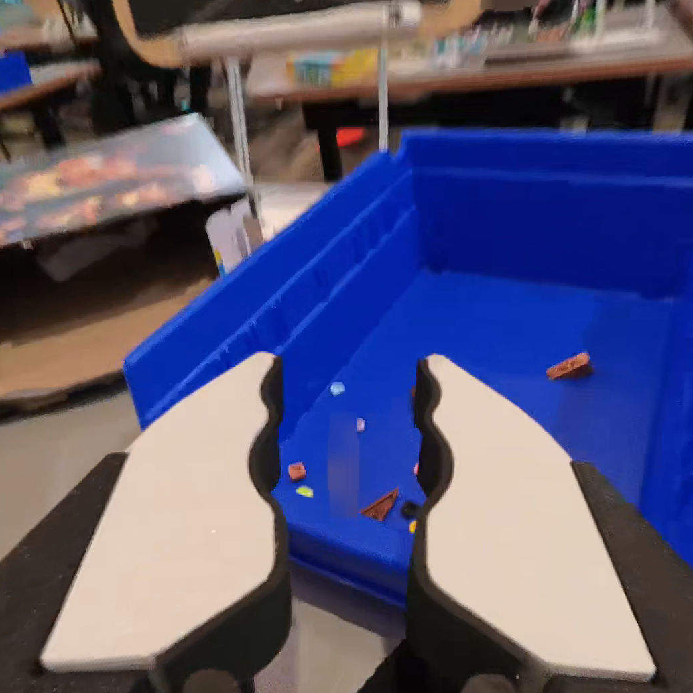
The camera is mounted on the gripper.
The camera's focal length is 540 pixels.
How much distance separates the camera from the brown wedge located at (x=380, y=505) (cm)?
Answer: Somewhere near 25.8 cm.
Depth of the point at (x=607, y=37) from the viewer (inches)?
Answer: The point at (x=607, y=37) sits about 62.1 in away.
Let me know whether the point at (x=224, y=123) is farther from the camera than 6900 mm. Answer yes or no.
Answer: no
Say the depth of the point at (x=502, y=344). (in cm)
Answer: 35.3 cm.
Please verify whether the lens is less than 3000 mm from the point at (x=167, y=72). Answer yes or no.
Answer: no
